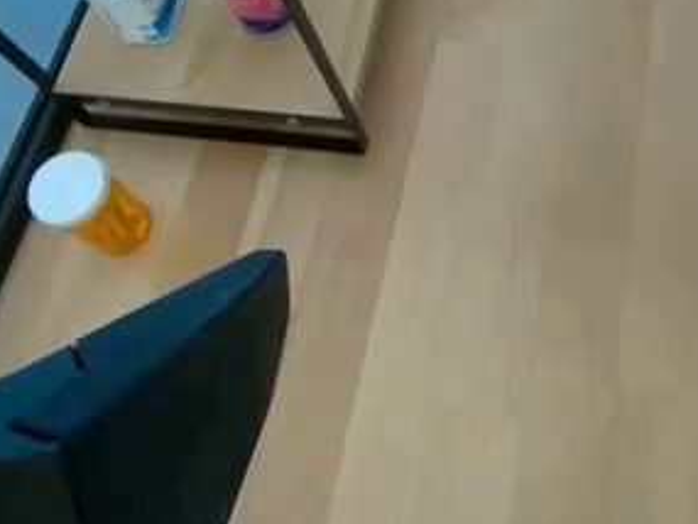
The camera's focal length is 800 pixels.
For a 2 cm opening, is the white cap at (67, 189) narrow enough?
no
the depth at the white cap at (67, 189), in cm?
Its depth is about 44.5 cm.
